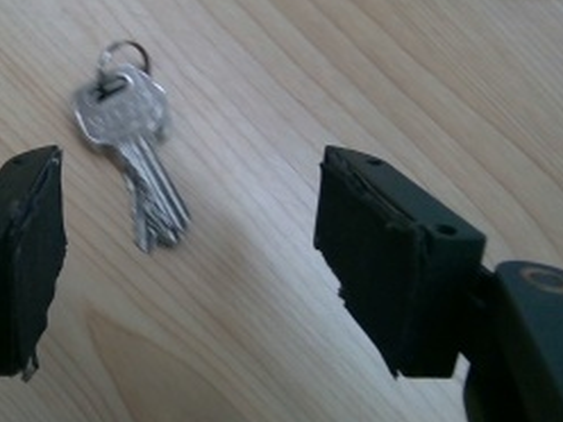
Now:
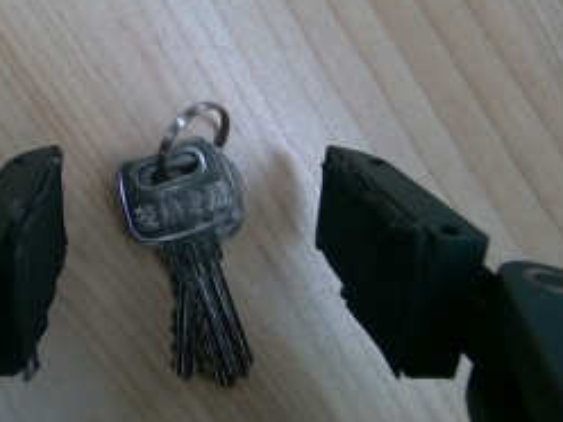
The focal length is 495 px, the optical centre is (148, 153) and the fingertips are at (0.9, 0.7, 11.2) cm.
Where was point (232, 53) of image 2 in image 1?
[144, 13]
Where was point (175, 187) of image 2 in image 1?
[113, 100]
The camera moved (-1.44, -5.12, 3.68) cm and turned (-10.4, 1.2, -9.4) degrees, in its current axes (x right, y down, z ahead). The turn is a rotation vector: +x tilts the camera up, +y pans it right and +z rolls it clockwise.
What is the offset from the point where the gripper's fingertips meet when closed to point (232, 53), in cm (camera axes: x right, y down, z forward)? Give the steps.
In image 1: (144, 13)
Lens distortion: small
With the camera's turn undone = (144, 13) rotated by (10.4, -1.2, 9.4) degrees = (165, -90)
Parallax in y = -90 − 53 = -143 px
Pixels from centre = -90 − 153 = -243 px
Depth = (focal length × move down − pixels from centre × move ahead) ÷ parallax = (495 × (-5.12) − (-243) × 3.68) ÷ (-143) = (-2534.4 − (-894.24)) ÷ (-143) = -1640.16 ÷ (-143) = 11.5 cm
Right of the camera = (x − centre x) × depth ÷ focal length = (232 − 148) × 11.5 ÷ 495 = 2.0 cm
Down from the camera = (y − centre y) × depth ÷ focal length = (53 − 153) × 11.5 ÷ 495 = -2.3 cm
From the fingertips = (right, down, depth) − fingertips = (2.0, -2.3, 11.5) − (0.9, 0.7, 11.2) = (1.1, -3.0, 0.3) cm
If I closed now, would that point be between the fingertips? no
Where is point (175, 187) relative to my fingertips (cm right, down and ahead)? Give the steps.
In image 1: (113, 100)
Lens distortion: small
With the camera's turn undone = (113, 100) rotated by (10.4, -1.2, 9.4) degrees = (118, 0)
Parallax in y = 0 − 187 = -187 px
Pixels from centre = 0 − 153 = -153 px
Depth = (focal length × move down − pixels from centre × move ahead) ÷ parallax = (495 × (-5.12) − (-153) × 3.68) ÷ (-187) = (-2534.4 − (-563.04)) ÷ (-187) = -1971.36 ÷ (-187) = 10.5 cm
Right of the camera = (x − centre x) × depth ÷ focal length = (175 − 148) × 10.5 ÷ 495 = 0.6 cm
Down from the camera = (y − centre y) × depth ÷ focal length = (187 − 153) × 10.5 ÷ 495 = 0.7 cm
From the fingertips = (right, down, depth) − fingertips = (0.6, 0.7, 10.5) − (0.9, 0.7, 11.2) = (-0.3, 0.0, -0.7) cm
If I closed now, would that point be between the fingertips? yes
